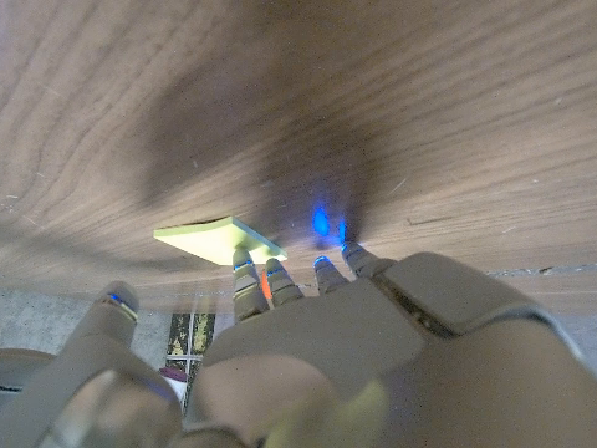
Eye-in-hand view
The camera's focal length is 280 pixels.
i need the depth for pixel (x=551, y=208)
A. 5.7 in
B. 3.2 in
A. 5.7 in
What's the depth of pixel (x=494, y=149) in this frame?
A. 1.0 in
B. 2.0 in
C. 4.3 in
C. 4.3 in
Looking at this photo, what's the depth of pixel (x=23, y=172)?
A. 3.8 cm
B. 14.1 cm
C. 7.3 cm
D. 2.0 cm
B. 14.1 cm
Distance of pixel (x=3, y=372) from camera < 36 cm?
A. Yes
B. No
A. Yes
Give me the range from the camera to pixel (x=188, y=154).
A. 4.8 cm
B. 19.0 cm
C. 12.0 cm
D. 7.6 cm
C. 12.0 cm
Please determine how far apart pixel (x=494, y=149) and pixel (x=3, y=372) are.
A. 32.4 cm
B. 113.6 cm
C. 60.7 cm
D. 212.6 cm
A. 32.4 cm
